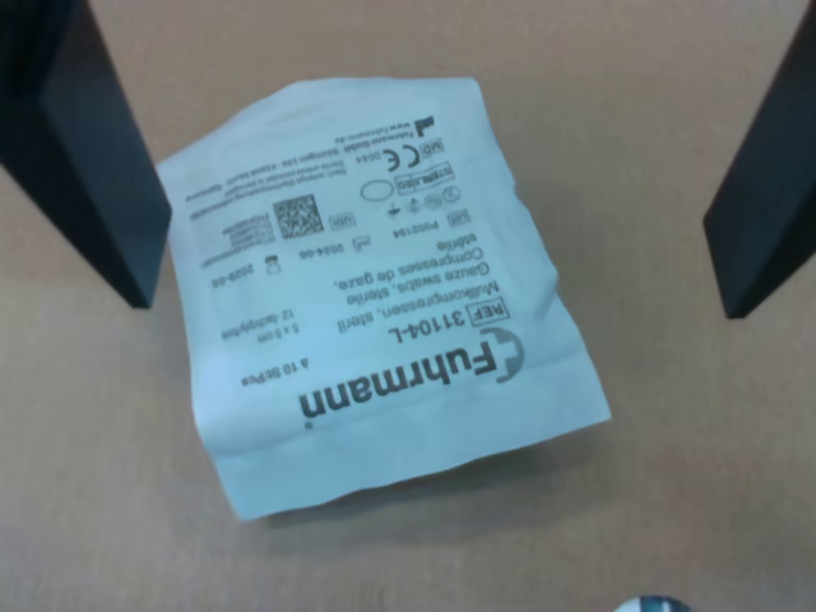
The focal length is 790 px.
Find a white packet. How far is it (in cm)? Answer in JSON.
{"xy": [384, 337], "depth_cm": 14.2}
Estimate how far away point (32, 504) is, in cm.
15.7
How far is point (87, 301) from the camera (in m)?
0.175
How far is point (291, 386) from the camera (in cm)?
13.8
